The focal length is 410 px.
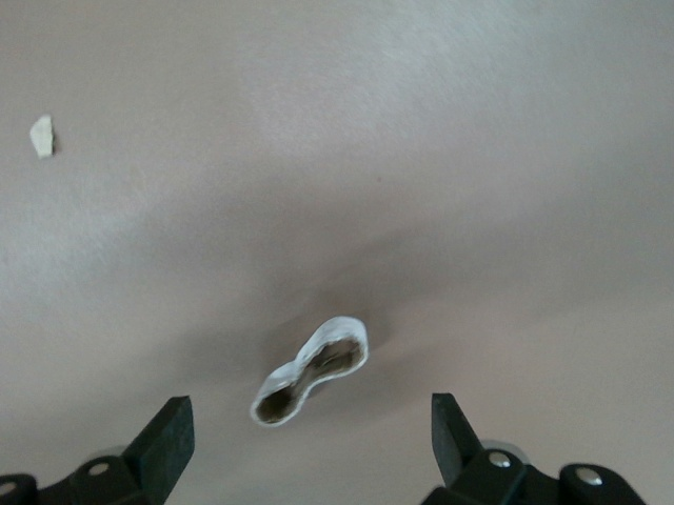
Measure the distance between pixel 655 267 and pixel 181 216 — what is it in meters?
0.231

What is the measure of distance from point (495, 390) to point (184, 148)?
200 mm

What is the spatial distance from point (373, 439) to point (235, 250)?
0.428ft

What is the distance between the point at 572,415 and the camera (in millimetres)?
220

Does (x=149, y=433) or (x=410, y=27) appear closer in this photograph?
(x=149, y=433)

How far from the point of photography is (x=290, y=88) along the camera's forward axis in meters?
0.180

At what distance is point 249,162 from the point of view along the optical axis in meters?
0.189

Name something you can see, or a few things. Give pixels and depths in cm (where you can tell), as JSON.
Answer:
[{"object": "tan rubber band", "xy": [312, 367]}, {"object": "small crumb", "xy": [42, 135], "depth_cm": 18.9}]

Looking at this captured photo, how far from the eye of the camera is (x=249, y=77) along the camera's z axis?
7.05 inches

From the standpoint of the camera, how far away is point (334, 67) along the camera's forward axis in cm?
17.6

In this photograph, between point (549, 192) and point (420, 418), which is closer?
point (549, 192)

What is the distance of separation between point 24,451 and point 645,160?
0.366m

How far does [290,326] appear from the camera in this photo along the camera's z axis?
0.693ft

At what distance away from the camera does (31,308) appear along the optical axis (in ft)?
0.704

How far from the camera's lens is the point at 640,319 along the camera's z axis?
0.203 meters

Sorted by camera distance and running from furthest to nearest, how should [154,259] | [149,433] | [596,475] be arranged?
[154,259] > [149,433] > [596,475]

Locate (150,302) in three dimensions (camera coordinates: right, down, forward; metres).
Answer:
(-0.099, 0.025, 0.211)

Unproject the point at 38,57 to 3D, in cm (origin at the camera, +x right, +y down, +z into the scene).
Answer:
(-13.4, -8.8, 18.0)
